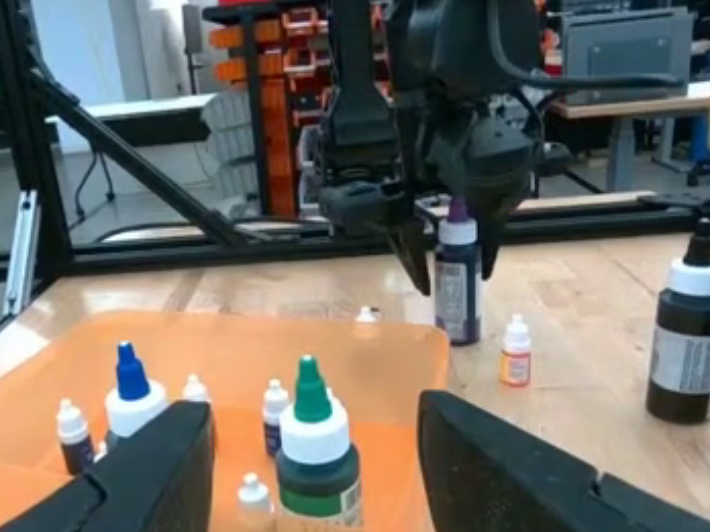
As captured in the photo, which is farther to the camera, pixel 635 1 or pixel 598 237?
pixel 635 1

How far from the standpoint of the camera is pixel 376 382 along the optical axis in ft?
1.337

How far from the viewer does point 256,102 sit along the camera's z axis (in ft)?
8.431

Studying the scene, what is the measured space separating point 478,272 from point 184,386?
237 mm

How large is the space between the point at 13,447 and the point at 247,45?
2.357 m

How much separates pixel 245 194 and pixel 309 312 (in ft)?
7.187

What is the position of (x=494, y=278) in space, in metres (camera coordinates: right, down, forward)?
(0.132, 0.013, 0.674)

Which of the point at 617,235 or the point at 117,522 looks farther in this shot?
the point at 617,235

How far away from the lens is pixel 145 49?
12.677 ft

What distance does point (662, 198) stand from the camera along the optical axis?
0.853 meters

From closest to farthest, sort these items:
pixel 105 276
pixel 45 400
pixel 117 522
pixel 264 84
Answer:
1. pixel 117 522
2. pixel 45 400
3. pixel 105 276
4. pixel 264 84

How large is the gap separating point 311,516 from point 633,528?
0.722 feet

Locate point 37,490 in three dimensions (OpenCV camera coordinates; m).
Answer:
(-0.137, 0.097, 0.264)

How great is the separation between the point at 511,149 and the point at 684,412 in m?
0.187

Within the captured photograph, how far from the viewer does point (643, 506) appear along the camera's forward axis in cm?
7.0

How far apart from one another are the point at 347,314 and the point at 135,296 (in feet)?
0.777

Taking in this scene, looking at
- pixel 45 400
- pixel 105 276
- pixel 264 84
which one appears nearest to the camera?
pixel 45 400

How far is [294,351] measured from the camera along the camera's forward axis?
0.408m

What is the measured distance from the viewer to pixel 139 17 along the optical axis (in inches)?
150.14

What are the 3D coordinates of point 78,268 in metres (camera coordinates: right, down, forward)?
(-0.329, 0.001, 0.751)

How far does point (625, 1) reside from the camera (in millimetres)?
3155

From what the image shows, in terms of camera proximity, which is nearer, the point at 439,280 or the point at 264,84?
the point at 439,280

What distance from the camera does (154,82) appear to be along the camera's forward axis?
3.917 meters
